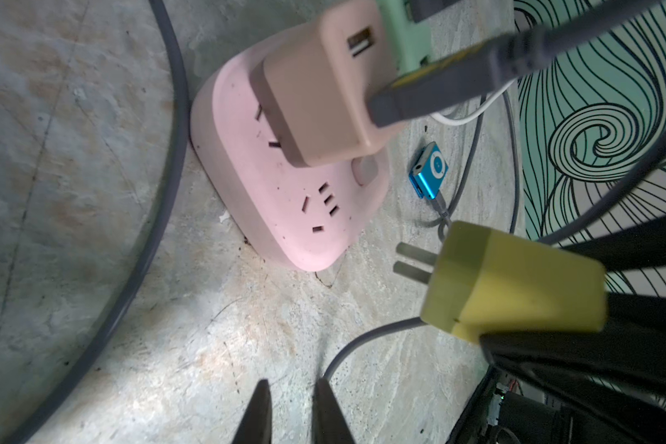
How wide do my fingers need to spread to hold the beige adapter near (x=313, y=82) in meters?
0.050 m
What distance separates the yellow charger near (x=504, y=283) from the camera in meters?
0.087 m
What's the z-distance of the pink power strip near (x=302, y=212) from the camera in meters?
0.128 m
